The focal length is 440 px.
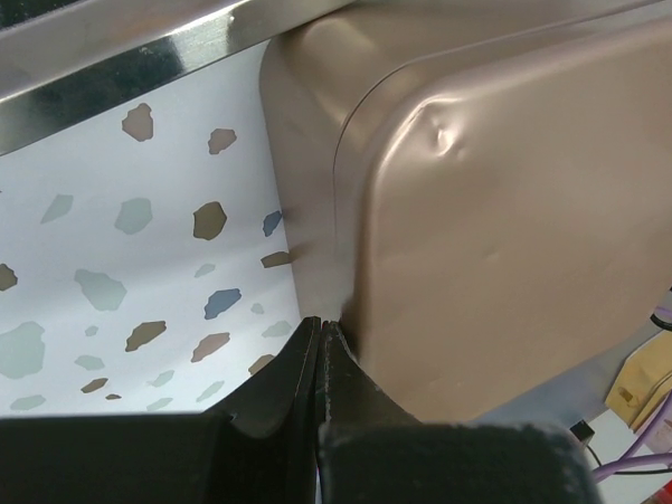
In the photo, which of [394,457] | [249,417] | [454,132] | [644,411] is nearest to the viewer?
[394,457]

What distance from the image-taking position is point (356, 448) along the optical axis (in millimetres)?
32

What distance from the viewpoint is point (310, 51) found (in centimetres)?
11.3

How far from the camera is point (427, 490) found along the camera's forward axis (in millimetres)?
30

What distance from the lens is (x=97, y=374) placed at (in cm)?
17.7

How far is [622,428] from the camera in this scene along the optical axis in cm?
75.8

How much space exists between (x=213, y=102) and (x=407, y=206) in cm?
6.9

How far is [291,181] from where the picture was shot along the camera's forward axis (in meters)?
0.141

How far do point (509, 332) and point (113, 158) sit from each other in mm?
151

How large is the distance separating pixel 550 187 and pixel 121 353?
16.8 cm

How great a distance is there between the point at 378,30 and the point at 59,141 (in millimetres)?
90

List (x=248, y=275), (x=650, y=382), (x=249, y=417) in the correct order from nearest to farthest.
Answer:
1. (x=249, y=417)
2. (x=248, y=275)
3. (x=650, y=382)

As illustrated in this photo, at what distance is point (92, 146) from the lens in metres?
0.124

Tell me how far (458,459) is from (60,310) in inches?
6.25

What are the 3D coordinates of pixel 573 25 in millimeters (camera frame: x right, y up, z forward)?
(59, 56, 106)

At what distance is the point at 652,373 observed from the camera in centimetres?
54.7

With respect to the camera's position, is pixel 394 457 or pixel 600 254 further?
pixel 600 254

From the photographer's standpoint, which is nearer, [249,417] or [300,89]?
[249,417]

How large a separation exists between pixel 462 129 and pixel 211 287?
11.9 cm

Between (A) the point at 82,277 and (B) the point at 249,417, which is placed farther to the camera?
(A) the point at 82,277

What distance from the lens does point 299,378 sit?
9.2cm

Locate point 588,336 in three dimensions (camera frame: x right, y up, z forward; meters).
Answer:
(0.125, -0.042, 0.212)

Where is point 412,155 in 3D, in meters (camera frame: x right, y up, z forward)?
(0.017, 0.021, 0.096)
